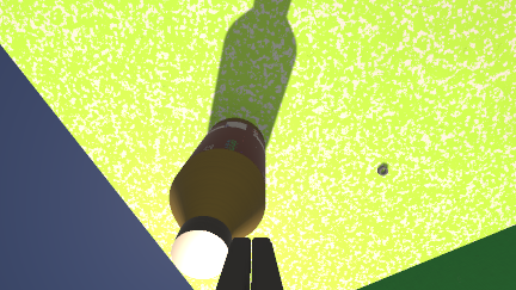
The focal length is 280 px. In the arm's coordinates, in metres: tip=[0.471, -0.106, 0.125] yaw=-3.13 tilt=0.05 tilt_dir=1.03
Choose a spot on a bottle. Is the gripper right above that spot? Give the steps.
Bottle: pixel (218, 196)
Going straight down, the gripper lands at: (259, 125)
Error right in the picture ≈ -0.023 m
Error up in the picture ≈ -0.008 m
Picture right, in the arm's axes = (cos(yaw), sin(yaw)) = (cos(-3.13), sin(-3.13)) = (-1.000, -0.012)
Picture up, in the arm's axes = (-sin(yaw), cos(yaw)) = (0.012, -1.000)
Move = error right × picture right + error up × picture up = -0.023 × (-1.000, -0.012) + (-0.008) × (0.012, -1.000) = (0.023, 0.008) m
Goal = tip + move = (0.471, -0.106) + (0.023, 0.008) = (0.494, -0.098) m
Length of the move = √(0.023² + 0.008²) = 0.024 m
Lined up (within 0.02 m)? 0.024 ≥ 0.02, so no
